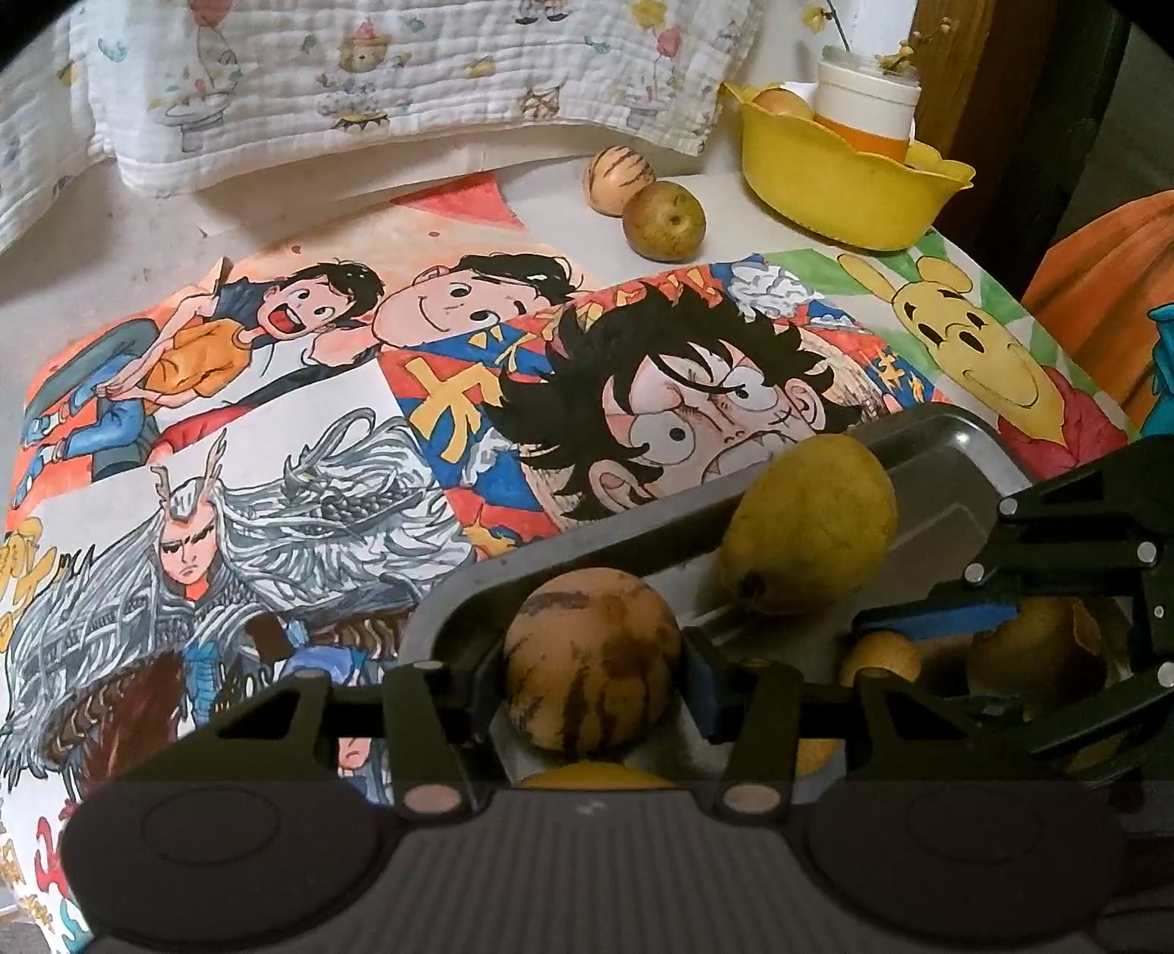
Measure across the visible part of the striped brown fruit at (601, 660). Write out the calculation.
Physical size ≈ 4.4 cm
Edge pixels: (505, 660), (676, 660)
Apparent size = 676 - 505 = 171 px
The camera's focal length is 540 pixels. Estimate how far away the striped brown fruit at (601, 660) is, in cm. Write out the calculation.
Distance from the camera = focal length × physical size / apparent size = 540 × 4.4 / 171 = 13.9 cm
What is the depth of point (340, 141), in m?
0.230
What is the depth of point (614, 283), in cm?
30.5
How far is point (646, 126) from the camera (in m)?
0.332
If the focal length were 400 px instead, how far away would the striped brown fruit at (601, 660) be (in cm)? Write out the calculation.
Distance from the camera = focal length × physical size / apparent size = 400 × 4.4 / 171 = 10.3 cm
